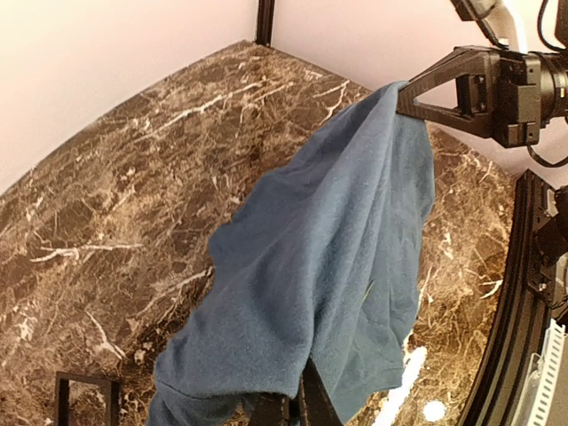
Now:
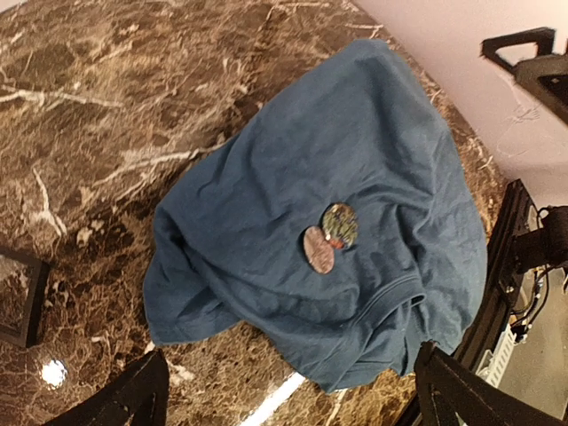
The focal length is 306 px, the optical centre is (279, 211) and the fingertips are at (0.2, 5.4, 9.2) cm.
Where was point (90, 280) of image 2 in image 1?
[152, 388]
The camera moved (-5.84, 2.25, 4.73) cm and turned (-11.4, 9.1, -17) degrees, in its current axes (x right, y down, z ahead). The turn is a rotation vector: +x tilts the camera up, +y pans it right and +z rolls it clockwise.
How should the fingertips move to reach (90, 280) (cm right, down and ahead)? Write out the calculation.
Same point in image 1: (152, 388)
Lens distortion: too large to triangulate
Depth by eye ≈ 20.4 cm
Right of the camera ≈ -14.8 cm
Down from the camera ≈ 5.4 cm
Offset = (right, down, depth) - fingertips = (-14.8, 5.4, 20.4) - (0.2, 5.4, 9.2) = (-15.0, 0.0, 11.2) cm
Between the fingers? no
